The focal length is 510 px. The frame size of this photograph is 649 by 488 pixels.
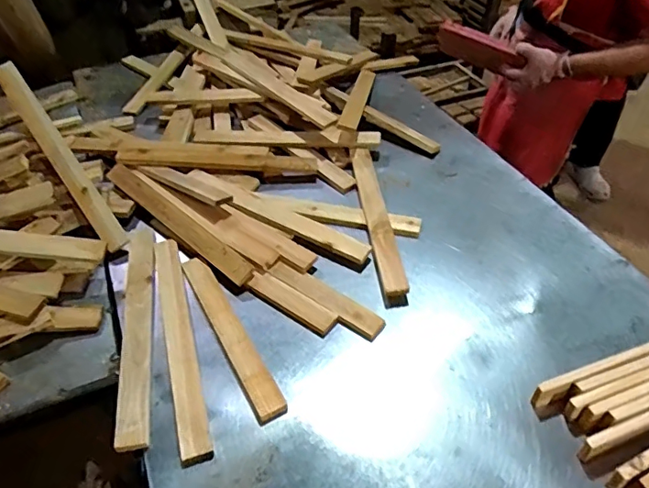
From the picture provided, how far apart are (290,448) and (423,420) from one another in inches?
8.61

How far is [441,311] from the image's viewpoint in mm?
980

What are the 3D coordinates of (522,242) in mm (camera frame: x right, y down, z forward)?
(426, -3, 1101)

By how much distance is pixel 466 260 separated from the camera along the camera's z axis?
1.081 meters

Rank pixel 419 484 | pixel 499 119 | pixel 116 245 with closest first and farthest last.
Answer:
1. pixel 419 484
2. pixel 116 245
3. pixel 499 119

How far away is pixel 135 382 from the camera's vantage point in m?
0.851

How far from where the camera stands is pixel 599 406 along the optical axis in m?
0.779

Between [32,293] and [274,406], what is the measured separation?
0.514m

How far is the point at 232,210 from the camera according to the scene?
3.666ft

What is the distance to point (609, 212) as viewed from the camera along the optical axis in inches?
90.23

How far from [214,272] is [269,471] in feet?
1.334

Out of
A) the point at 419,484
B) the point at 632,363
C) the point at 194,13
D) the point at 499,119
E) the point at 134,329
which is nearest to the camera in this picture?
the point at 419,484

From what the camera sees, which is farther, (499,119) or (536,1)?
(499,119)

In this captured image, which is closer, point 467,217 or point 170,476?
point 170,476

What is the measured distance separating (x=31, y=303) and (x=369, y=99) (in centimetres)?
102.9

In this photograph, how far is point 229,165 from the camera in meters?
1.285

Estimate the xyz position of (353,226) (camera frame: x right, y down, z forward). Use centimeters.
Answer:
(6.4, -4.0, 113.9)

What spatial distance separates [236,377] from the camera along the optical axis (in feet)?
2.868

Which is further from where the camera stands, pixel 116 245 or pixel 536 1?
pixel 536 1

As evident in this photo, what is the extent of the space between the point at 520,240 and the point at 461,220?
13.2 centimetres

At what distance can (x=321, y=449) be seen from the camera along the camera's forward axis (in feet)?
2.587

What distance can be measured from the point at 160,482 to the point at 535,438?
57.6 cm

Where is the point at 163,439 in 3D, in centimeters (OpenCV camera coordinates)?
(-24.9, 30.3, 79.3)
